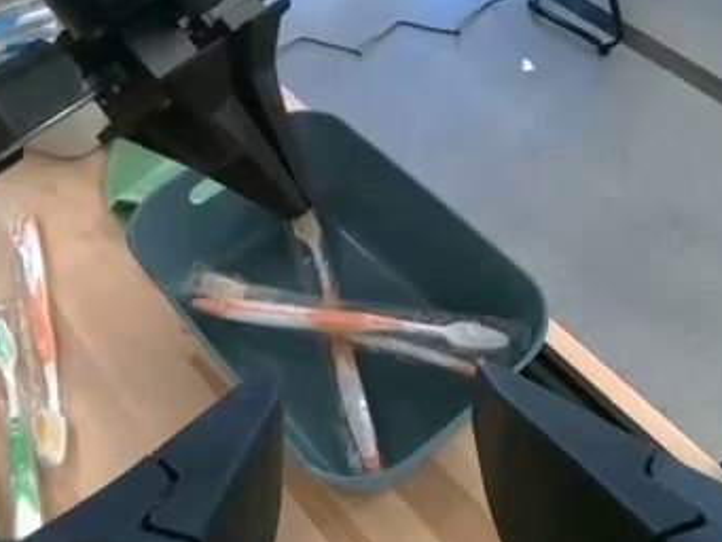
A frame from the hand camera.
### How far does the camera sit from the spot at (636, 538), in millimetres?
Around 62 millimetres.

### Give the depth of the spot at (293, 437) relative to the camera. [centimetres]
Around 36.9 centimetres.

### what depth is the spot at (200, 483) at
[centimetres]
Around 6.6 centimetres.

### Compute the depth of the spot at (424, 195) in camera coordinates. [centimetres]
Around 37.3 centimetres.

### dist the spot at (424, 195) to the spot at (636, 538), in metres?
Around 0.318 metres.

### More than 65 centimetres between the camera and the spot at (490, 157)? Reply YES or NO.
YES.

